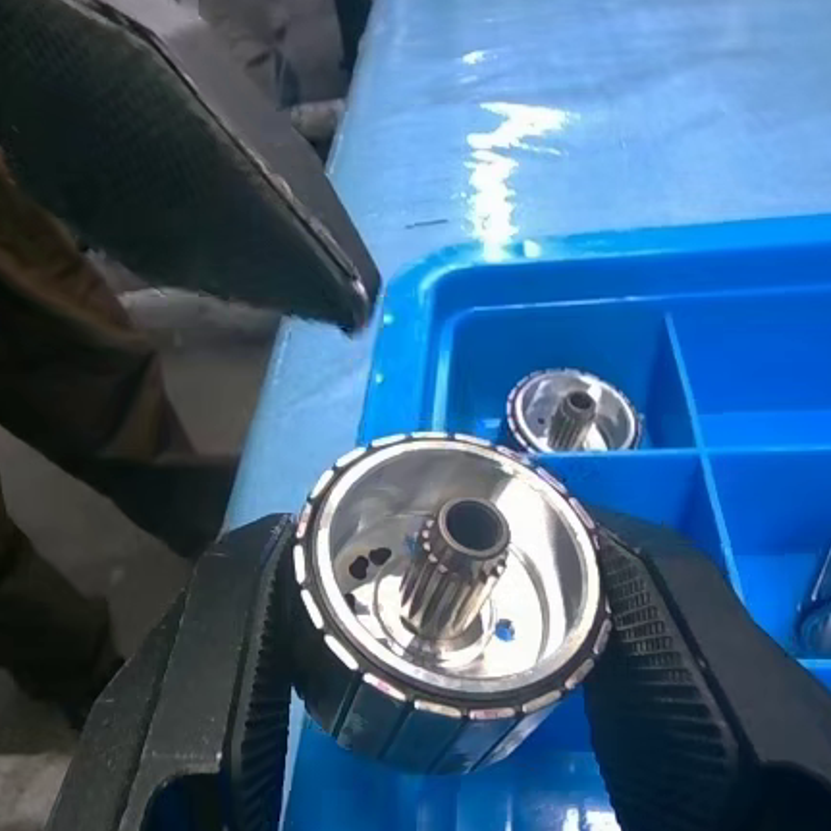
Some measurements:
Would the metal roller located at x=560, y=411 take up less of the picture if it were relocated to the ridged silver roller located at x=450, y=616's position?
(A) no (B) yes
=> A
To protect a centred gripper from the blue tray located at x=830, y=375, on which side should a bumper pad go, left or right?
(A) right (B) left
=> A
Towing the ridged silver roller located at x=450, y=616 and the metal roller located at x=560, y=411 away from the lens together, is the metal roller located at x=560, y=411 the trailing one?
(A) no (B) yes
=> A
